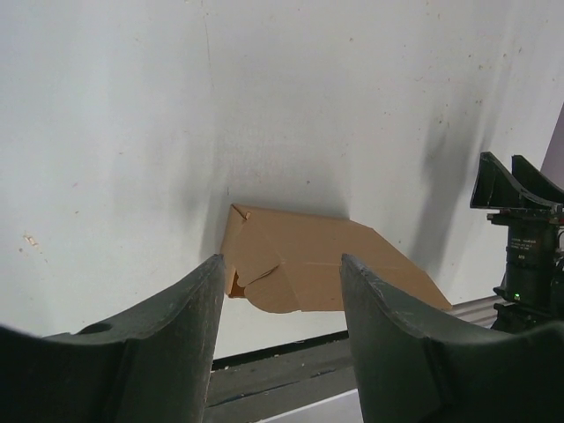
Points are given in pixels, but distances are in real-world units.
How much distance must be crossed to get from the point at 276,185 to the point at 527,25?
0.477m

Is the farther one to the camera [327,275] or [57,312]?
[57,312]

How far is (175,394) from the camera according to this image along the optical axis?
0.084 meters

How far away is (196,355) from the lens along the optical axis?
0.103 meters

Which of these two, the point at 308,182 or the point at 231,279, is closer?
the point at 231,279

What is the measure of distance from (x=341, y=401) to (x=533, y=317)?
0.352m

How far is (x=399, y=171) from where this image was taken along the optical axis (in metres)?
0.505

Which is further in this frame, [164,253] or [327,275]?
[164,253]

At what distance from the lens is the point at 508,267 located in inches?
18.90

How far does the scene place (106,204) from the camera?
1.114 ft

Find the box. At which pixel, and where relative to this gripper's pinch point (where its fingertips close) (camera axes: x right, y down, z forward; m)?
(325, 264), offset (0.036, 0.025, 0.159)

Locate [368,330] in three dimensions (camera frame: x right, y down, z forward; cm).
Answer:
(2.4, 3.3, 10.1)

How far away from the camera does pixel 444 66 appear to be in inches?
18.93

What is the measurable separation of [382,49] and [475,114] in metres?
0.217

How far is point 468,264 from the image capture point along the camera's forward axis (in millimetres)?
675

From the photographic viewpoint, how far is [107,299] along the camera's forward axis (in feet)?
1.223

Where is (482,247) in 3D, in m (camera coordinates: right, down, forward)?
(0.384, 0.060, 0.678)

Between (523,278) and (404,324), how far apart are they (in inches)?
19.21
